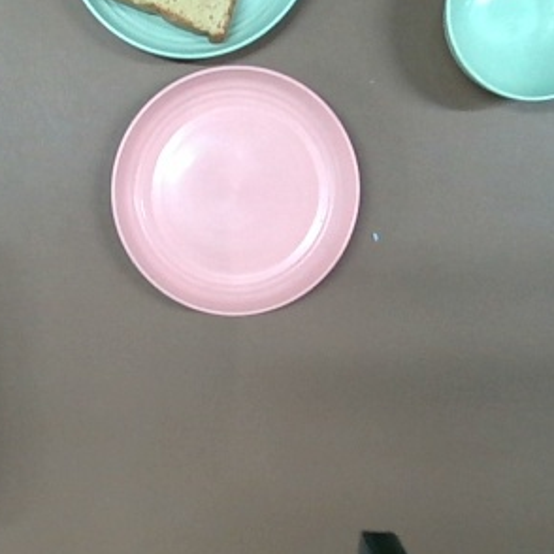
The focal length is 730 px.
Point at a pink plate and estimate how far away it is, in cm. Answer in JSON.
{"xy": [232, 191], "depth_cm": 61.0}
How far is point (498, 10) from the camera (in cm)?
57.5
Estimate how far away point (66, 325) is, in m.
0.63
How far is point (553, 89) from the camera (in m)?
0.55
